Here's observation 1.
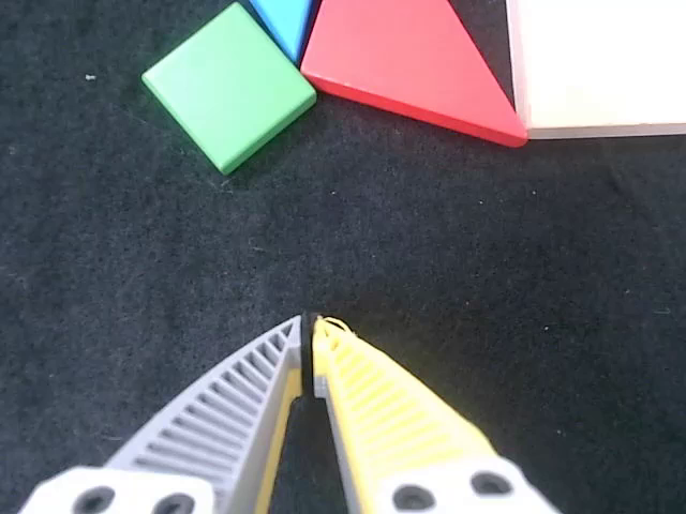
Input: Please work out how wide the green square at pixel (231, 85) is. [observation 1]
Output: ~3.4 cm
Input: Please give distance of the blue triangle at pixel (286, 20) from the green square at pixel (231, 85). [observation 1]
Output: ~2.4 cm
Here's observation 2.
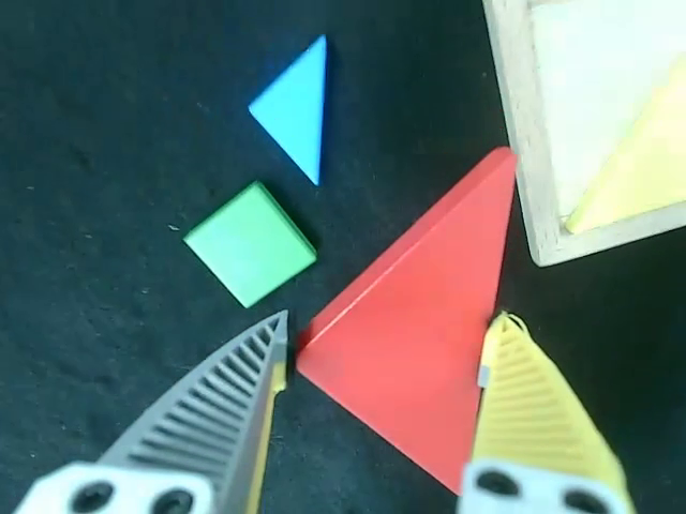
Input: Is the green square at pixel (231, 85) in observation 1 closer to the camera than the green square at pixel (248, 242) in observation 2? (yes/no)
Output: yes
